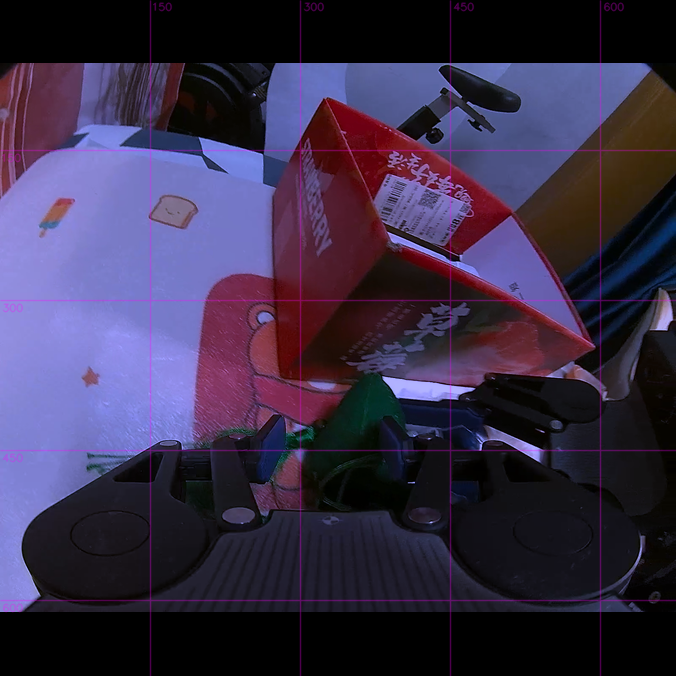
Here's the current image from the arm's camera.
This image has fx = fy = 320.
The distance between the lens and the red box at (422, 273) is 13.7 centimeters.
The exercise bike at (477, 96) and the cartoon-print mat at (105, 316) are 93.3 centimeters apart.
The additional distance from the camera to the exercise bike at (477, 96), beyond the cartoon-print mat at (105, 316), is 40.3 centimeters.
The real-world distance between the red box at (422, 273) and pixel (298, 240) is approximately 11.3 centimeters.
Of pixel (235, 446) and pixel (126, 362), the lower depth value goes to pixel (235, 446).
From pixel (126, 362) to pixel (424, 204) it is 35.5 centimeters.
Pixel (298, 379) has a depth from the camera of 22.0 centimeters.
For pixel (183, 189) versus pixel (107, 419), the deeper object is pixel (183, 189).
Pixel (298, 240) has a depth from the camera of 21.8 centimeters.
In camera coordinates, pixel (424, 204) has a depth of 34.9 centimeters.
